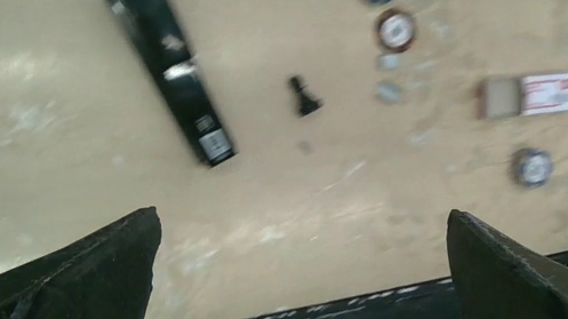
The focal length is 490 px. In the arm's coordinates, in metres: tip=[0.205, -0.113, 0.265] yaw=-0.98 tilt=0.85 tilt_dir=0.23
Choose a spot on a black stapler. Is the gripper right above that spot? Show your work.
Black stapler: pixel (138, 1)
Going straight down, the gripper lands at: (201, 154)
Error right in the image ≈ -0.041 m
Error up in the image ≈ 0.097 m
Image right, in the arm's axes = (cos(yaw), sin(yaw)) = (cos(-0.98), sin(-0.98)) = (0.557, -0.830)
Image up, in the arm's axes = (-sin(yaw), cos(yaw)) = (0.830, 0.557)
Move = error right × image right + error up × image up = -0.041 × (0.557, -0.830) + 0.097 × (0.830, 0.557) = (0.058, 0.088) m
New position = tip + move = (0.205, -0.113) + (0.058, 0.088) = (0.263, -0.025) m
Distance to move = √(0.058² + 0.088²) = 0.105 m
Lined up (within 0.02 m)? 0.105 ≥ 0.02, so no
